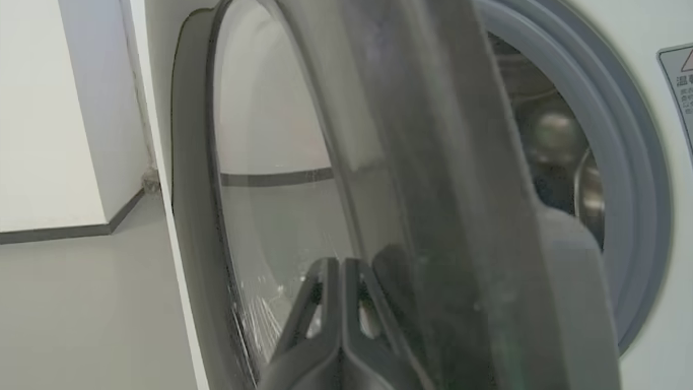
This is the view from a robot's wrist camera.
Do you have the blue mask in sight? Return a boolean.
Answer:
false
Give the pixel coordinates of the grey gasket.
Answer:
x=621, y=160
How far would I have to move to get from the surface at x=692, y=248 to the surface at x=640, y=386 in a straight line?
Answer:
About 8.7 cm.
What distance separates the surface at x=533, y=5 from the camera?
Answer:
Its depth is about 24.9 cm.
